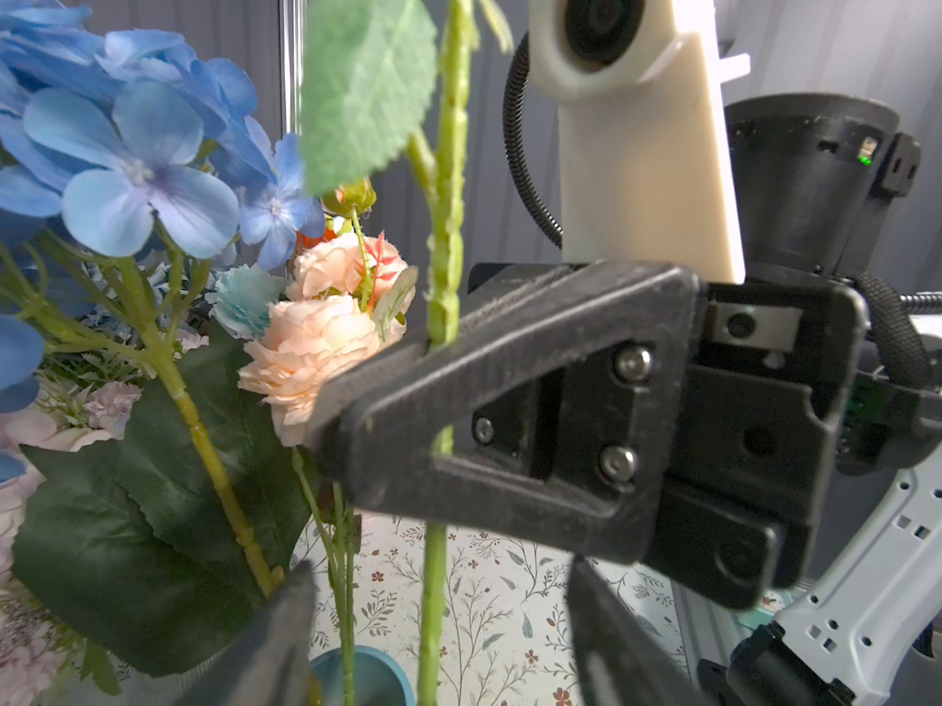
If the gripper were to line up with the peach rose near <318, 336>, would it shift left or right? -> left
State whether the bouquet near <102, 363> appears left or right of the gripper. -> left
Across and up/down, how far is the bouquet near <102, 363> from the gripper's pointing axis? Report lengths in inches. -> left: 8.2, then down: 1.1
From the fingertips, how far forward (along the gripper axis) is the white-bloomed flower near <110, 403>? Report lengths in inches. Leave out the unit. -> 5.4
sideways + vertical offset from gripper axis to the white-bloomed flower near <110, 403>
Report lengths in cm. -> left: 19.7, then down: 4.5
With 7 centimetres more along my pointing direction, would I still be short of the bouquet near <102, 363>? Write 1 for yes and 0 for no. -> 1
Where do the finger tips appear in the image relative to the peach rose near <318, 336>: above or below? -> below
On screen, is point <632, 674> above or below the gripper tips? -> below
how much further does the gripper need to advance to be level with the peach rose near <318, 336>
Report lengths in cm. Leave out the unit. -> 9.8
